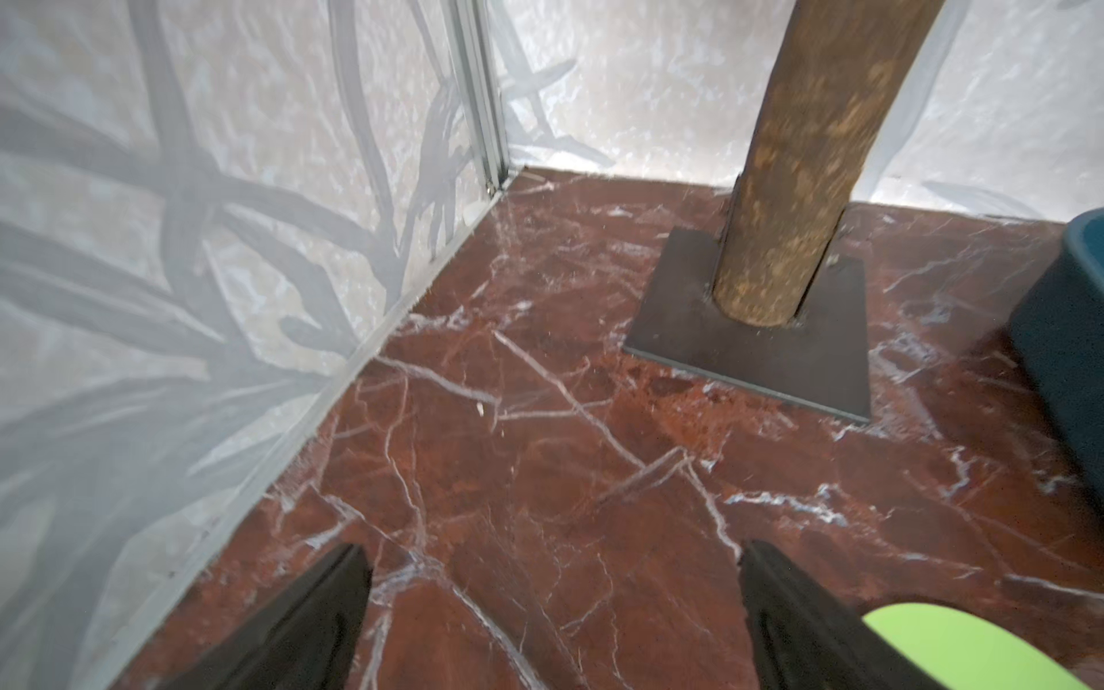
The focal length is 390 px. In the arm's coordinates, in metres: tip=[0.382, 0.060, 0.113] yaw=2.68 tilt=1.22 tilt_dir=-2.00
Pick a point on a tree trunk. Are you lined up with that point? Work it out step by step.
Tree trunk: at (794, 179)
Going straight down, the gripper lands at: (570, 635)
Offset right in the image ≈ 0.124 m
Offset up in the image ≈ 0.159 m
Image right, in the arm's axes = (cos(yaw), sin(yaw)) = (cos(2.68), sin(2.68)) = (-0.895, 0.445)
Image up, in the arm's axes = (-sin(yaw), cos(yaw)) = (-0.445, -0.895)
Move = offset right × image right + offset up × image up = 0.124 × (-0.895, 0.445) + 0.159 × (-0.445, -0.895) = (-0.182, -0.087) m
Target = tip + move = (0.382, 0.060) + (-0.182, -0.087) = (0.200, -0.027) m
Distance to move = √((-0.182)² + (-0.087)²) = 0.202 m
Lined up (within 0.02 m)? 0.202 ≥ 0.02, so no
